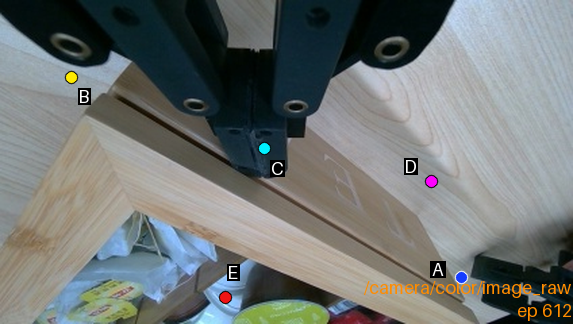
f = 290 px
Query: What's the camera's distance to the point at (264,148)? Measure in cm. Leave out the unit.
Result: 8.2
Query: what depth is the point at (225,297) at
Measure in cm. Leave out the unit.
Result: 16.5
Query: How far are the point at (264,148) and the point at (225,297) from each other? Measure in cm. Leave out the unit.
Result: 11.9
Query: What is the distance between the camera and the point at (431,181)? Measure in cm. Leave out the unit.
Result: 22.4
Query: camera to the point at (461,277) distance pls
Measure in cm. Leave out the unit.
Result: 33.0
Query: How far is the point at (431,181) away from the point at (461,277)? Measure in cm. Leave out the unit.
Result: 17.9
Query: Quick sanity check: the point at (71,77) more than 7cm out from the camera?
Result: yes
